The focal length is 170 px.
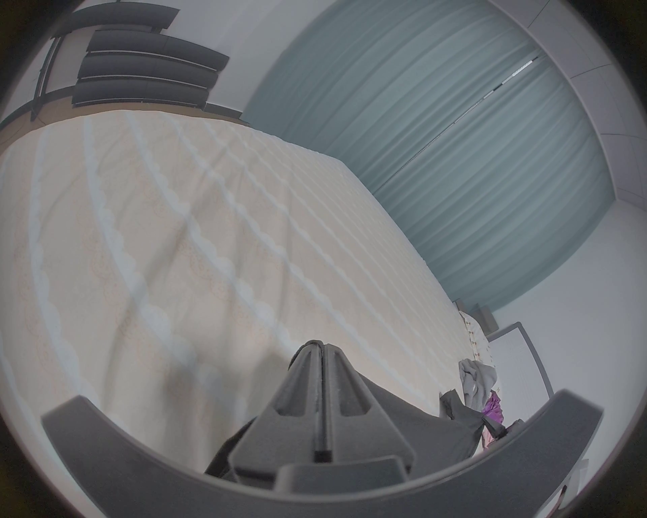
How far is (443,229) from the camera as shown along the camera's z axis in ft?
4.222

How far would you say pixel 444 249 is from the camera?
1337 mm

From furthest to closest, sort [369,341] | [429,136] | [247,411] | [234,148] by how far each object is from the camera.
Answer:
1. [429,136]
2. [234,148]
3. [369,341]
4. [247,411]

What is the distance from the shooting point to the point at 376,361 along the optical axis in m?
0.234

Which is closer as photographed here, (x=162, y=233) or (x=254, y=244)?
(x=162, y=233)

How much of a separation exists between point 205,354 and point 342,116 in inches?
70.68

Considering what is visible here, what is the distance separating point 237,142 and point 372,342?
1.544ft

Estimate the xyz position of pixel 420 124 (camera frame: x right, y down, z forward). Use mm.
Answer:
(778, -1073, 1069)

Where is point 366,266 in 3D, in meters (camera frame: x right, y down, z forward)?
(0.099, 0.018, 0.386)

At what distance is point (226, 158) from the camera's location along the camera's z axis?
258mm

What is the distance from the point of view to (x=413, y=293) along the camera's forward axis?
0.531 meters

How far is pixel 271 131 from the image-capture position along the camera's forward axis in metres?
1.612

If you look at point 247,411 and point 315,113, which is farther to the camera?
point 315,113

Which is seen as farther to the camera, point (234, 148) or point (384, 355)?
point (234, 148)

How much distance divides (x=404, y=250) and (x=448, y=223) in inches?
32.26

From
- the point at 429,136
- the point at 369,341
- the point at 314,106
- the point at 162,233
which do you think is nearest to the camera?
the point at 162,233

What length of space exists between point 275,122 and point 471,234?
220.7 centimetres

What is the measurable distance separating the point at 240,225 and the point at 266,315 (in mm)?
116

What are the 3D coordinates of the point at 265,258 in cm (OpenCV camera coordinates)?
(-6.9, 0.0, 20.3)

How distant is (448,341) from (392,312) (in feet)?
1.421

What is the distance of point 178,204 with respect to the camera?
0.154m

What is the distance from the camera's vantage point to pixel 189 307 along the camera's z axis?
0.385 feet

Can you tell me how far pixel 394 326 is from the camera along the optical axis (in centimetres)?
32.4
